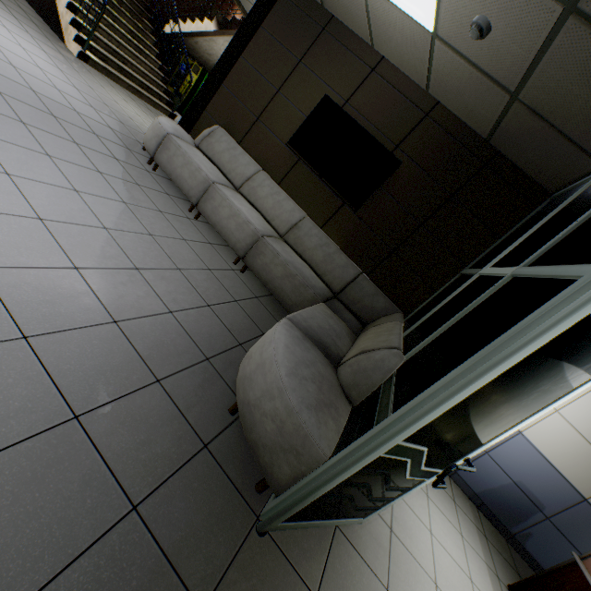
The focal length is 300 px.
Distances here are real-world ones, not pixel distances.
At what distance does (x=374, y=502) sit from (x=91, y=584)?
1.62m

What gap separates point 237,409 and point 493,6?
349 cm

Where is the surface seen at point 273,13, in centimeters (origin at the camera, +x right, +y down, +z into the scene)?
(-33, -429, 449)

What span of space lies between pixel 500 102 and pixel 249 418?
3711 mm

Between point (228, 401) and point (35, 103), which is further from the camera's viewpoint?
point (35, 103)

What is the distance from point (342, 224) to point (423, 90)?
1.99 metres

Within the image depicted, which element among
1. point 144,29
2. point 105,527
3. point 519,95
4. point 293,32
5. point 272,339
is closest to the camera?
point 105,527

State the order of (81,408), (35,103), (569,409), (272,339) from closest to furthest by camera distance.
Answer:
(81,408), (272,339), (35,103), (569,409)

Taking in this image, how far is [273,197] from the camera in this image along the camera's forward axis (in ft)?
14.8

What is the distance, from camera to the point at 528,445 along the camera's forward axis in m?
3.77

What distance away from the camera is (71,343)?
1650 mm

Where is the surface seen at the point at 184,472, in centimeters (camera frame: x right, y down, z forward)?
(-60, 95, 158)

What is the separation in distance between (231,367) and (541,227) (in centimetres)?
297

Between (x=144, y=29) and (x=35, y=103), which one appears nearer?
(x=35, y=103)

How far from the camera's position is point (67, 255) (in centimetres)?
209

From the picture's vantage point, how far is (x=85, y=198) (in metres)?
2.73

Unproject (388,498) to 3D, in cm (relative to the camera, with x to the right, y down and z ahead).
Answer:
(64, 139, 202)

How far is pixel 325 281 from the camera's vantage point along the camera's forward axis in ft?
13.9

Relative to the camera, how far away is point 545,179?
132 inches

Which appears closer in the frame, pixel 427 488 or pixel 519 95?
pixel 519 95

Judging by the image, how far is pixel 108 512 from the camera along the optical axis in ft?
4.08

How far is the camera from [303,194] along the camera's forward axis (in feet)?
14.9

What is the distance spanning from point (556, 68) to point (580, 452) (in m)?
4.15
